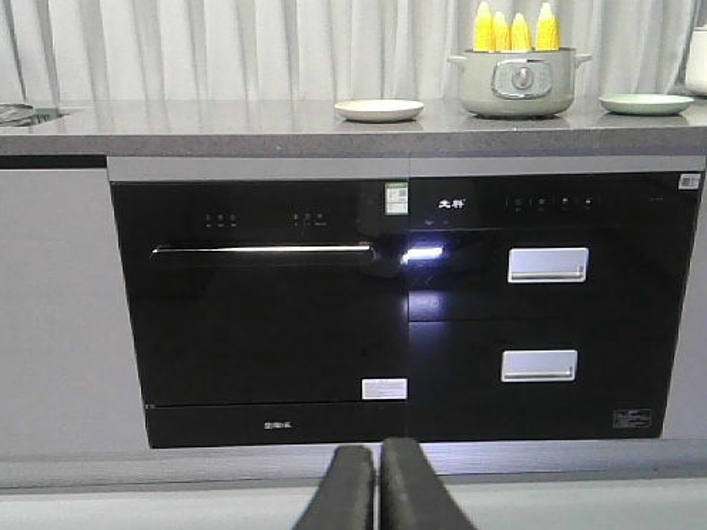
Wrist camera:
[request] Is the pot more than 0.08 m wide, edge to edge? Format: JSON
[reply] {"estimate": true}
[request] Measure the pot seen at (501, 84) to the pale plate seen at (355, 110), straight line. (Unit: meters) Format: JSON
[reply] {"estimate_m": 0.30}
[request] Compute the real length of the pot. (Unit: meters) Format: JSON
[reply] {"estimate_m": 0.24}
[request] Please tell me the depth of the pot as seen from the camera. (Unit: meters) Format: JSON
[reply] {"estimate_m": 1.43}
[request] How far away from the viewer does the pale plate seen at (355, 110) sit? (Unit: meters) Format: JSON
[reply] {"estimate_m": 1.46}
